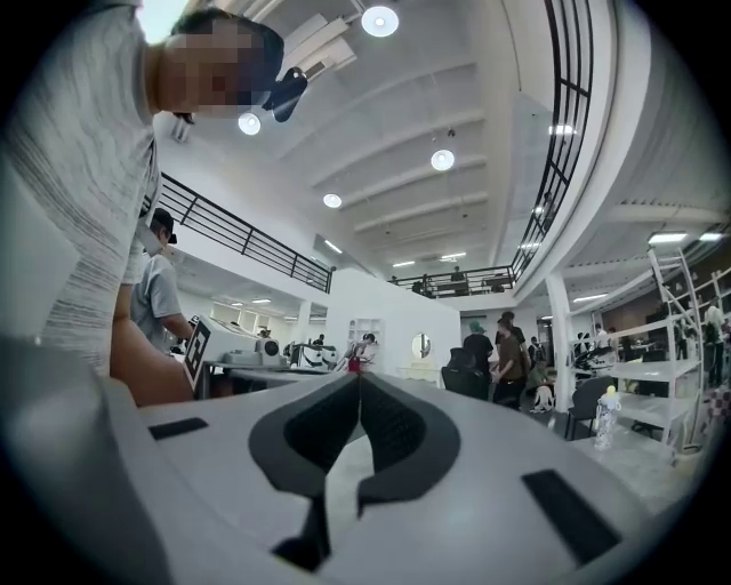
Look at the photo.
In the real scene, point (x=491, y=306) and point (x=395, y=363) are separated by 3.3 metres, point to point.
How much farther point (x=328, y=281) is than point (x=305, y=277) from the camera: 0.9 metres.
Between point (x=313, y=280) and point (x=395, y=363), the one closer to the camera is point (x=395, y=363).
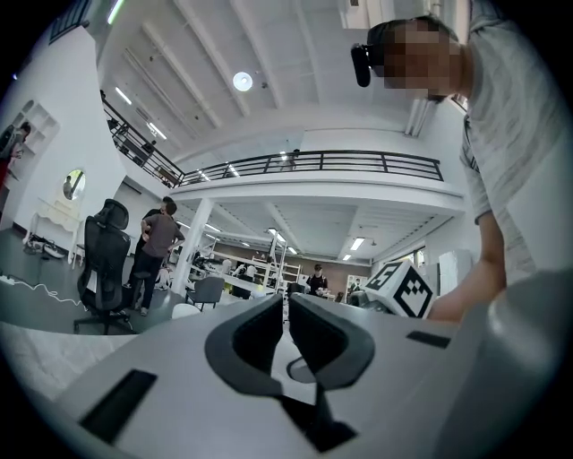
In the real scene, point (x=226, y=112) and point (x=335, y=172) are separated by 5.4 metres, point to point.
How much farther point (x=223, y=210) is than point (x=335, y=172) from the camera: 1.9 metres.
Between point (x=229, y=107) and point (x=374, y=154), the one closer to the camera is point (x=374, y=154).
